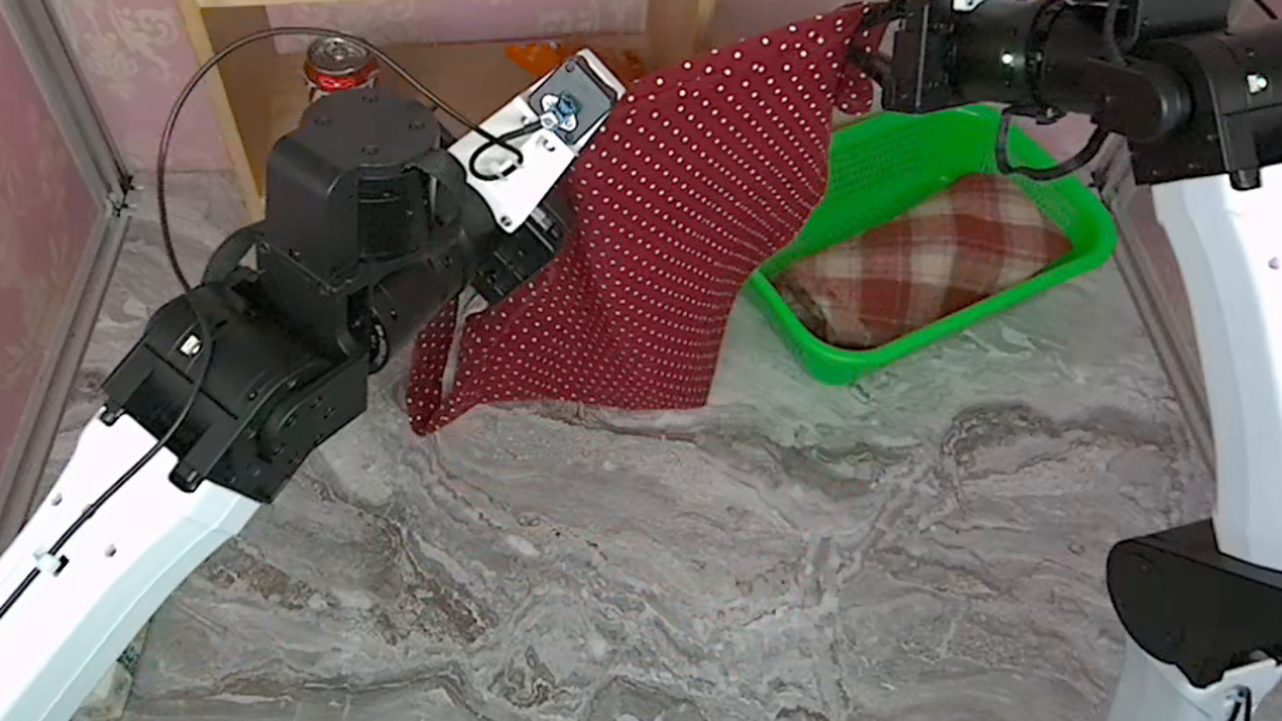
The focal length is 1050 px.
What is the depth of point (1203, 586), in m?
0.492
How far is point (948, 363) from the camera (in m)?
1.067
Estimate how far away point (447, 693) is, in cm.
86.3
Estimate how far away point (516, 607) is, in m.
0.906
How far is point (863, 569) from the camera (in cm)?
92.9
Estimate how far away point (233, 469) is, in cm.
41.5
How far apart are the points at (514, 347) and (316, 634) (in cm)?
29.8
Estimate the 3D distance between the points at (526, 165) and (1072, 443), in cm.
75.1
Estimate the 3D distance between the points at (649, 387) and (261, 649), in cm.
39.8
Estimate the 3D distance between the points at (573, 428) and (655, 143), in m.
0.438
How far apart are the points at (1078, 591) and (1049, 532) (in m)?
0.057
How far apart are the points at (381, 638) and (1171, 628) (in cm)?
60.2
